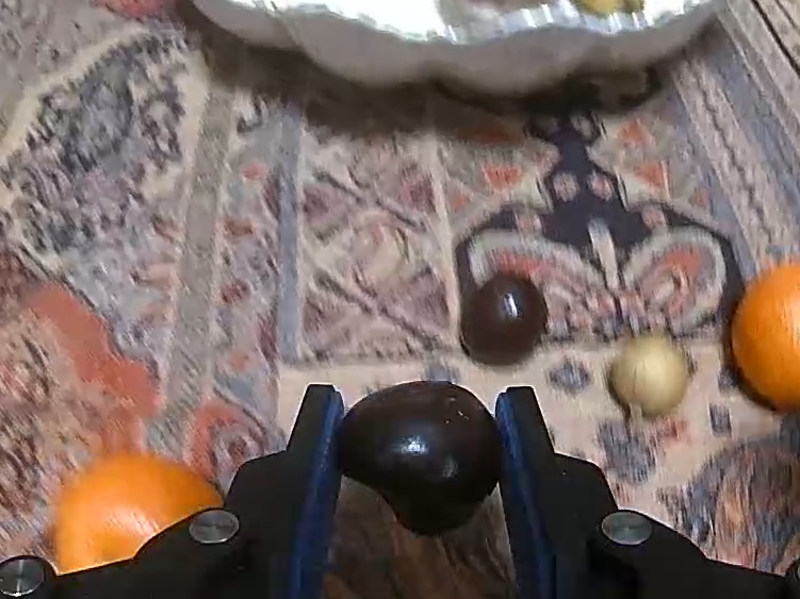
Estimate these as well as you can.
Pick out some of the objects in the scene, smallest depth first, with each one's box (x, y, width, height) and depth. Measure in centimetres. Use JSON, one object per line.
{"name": "small dark brown fruit", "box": [336, 381, 166, 155], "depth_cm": 10.2}
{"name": "orange fruit", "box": [53, 452, 170, 121], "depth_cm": 12.7}
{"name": "small yellow oval fruit", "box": [607, 334, 85, 84], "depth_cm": 17.2}
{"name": "small dark brown fruit", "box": [460, 273, 88, 94], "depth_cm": 18.1}

